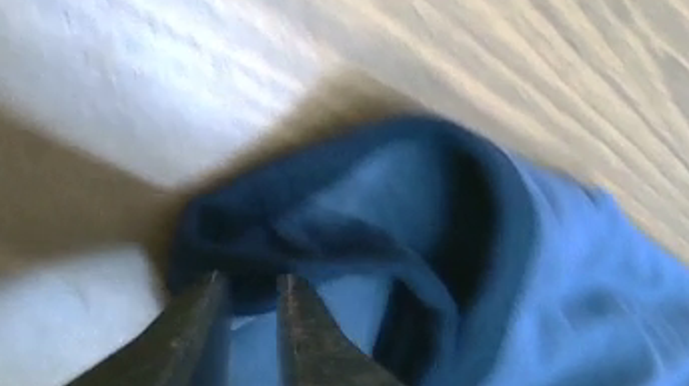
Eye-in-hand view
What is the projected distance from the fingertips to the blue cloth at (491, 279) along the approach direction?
23 millimeters
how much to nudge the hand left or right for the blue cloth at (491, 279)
right: 56 millimeters
